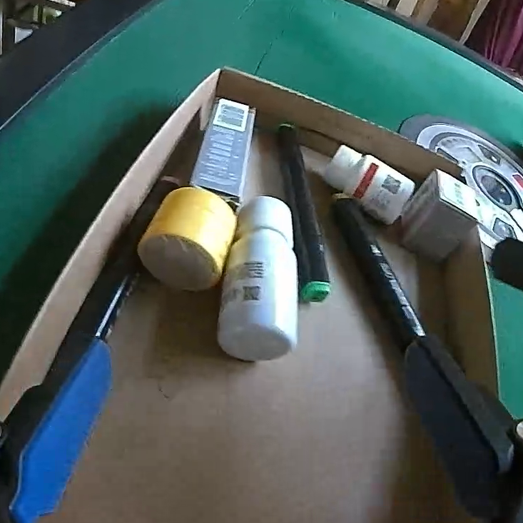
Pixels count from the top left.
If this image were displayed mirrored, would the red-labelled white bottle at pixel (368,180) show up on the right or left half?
left

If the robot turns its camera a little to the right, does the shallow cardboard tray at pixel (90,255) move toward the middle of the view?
no

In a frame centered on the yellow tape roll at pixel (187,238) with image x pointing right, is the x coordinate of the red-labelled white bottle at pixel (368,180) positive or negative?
positive

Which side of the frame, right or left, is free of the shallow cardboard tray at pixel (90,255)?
right

